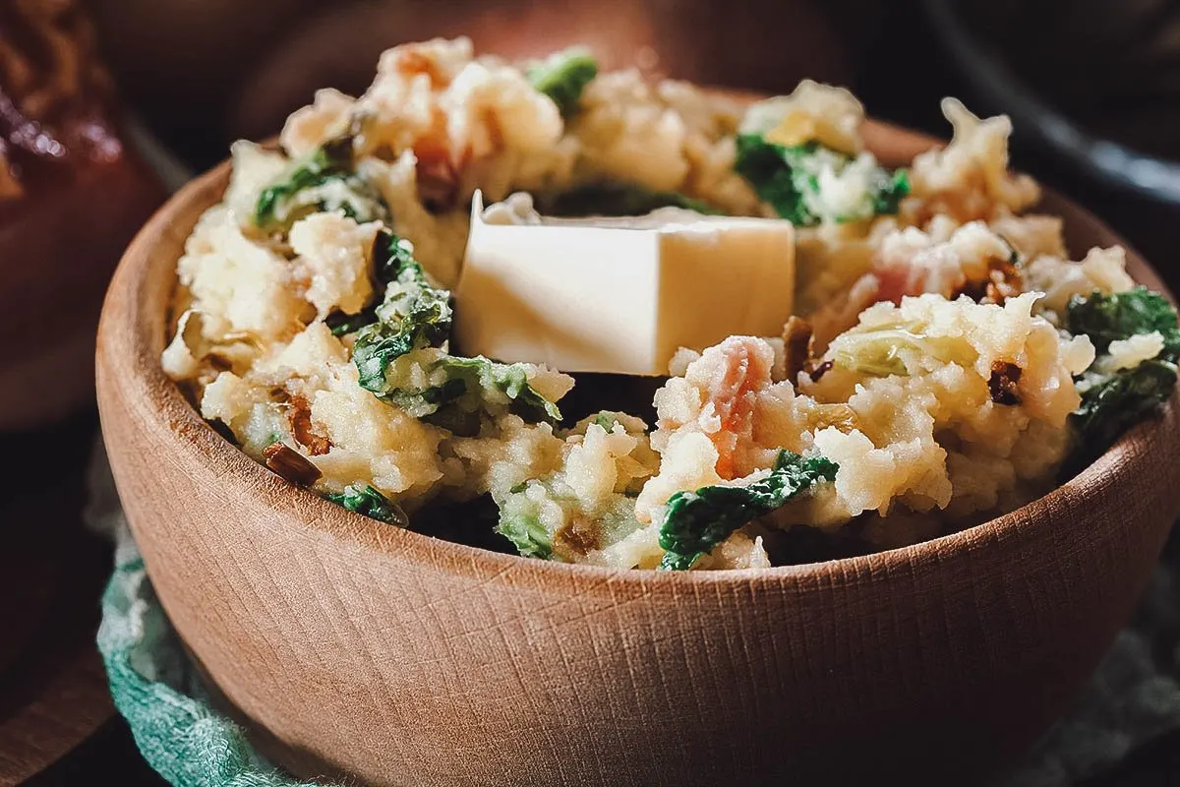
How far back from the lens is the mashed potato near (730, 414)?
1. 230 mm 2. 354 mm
1

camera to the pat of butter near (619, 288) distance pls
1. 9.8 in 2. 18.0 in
1

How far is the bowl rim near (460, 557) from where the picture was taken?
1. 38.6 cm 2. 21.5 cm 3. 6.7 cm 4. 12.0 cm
2

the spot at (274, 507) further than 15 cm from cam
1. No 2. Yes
2

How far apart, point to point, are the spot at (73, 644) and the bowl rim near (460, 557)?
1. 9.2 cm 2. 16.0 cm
1

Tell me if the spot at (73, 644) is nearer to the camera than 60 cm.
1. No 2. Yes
2

